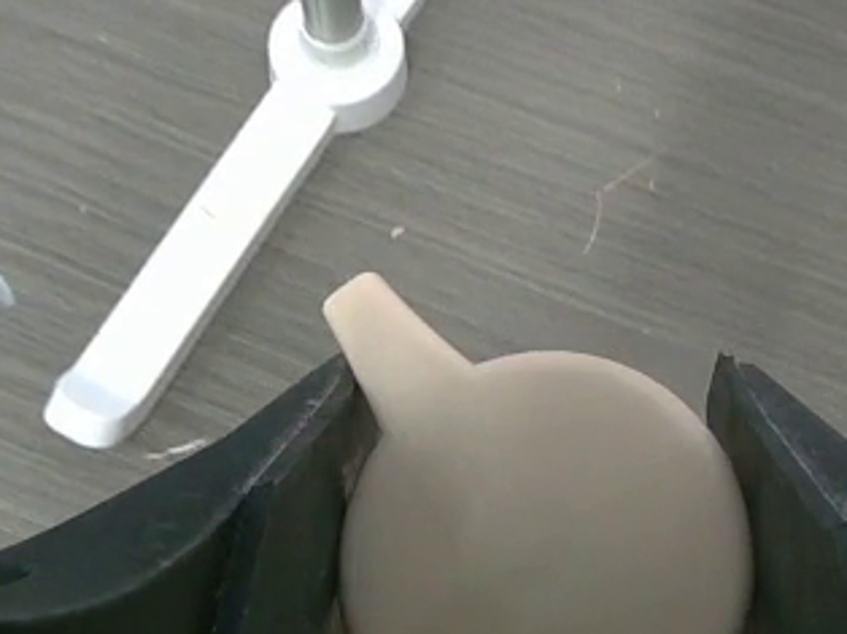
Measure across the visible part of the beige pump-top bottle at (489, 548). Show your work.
Actual span ≈ 4.6 cm
Opposite edges: (344, 557), (748, 534)
Span in pixels = √((748 - 344)² + (557 - 534)²) = 405 px
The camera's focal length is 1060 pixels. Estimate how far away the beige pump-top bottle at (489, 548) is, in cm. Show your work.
Distance = focal length × actual span / span in pixels = 1060 × 4.6 / 405 = 12.0 cm
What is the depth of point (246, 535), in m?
0.094
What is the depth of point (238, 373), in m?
0.421
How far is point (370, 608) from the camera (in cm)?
11.9
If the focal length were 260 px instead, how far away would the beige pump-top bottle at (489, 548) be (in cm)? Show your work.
Distance = focal length × actual span / span in pixels = 260 × 4.6 / 405 = 3.0 cm
